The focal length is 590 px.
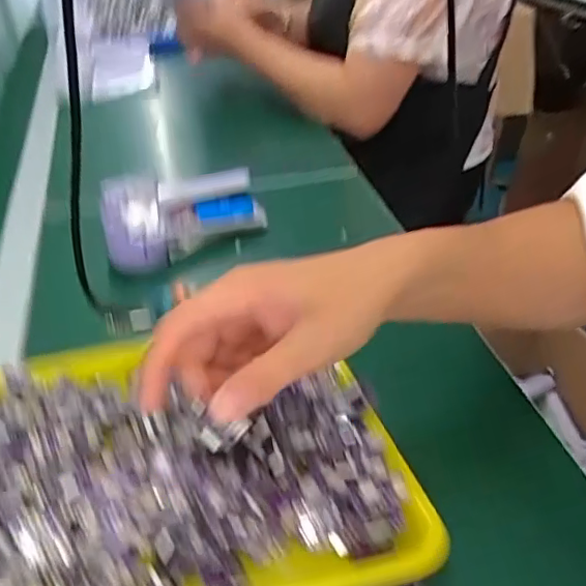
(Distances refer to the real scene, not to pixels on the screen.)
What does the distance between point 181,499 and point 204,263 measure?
0.35 meters

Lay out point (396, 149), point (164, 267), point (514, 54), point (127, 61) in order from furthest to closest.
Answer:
point (514, 54)
point (127, 61)
point (396, 149)
point (164, 267)

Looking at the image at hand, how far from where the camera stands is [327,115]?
3.017ft

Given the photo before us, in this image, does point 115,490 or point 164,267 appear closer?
point 115,490

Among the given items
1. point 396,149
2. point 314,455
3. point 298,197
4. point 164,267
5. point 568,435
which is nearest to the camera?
point 314,455

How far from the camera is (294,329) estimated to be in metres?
0.30

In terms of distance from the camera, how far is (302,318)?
30.4cm

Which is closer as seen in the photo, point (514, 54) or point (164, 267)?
point (164, 267)

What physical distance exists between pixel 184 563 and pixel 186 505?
1.37 inches

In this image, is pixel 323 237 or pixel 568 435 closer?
pixel 323 237

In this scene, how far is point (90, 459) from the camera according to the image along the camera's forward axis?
374mm

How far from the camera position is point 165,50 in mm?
1175

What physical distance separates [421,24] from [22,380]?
705 mm

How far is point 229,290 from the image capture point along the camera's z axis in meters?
0.30

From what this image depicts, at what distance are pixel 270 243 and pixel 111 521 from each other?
40.5 cm

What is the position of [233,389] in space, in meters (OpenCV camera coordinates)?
(-0.031, 0.050, 0.297)

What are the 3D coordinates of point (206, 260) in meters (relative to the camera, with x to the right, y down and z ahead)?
(-0.096, -0.033, 0.658)

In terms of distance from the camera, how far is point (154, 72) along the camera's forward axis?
109.2cm

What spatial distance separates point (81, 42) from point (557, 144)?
4.827 feet

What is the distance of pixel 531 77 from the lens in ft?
5.54

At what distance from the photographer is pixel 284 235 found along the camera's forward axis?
0.68 meters

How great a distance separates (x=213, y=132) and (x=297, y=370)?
0.76 meters

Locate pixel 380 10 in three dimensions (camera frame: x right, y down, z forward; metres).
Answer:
(0.114, -0.365, 0.867)
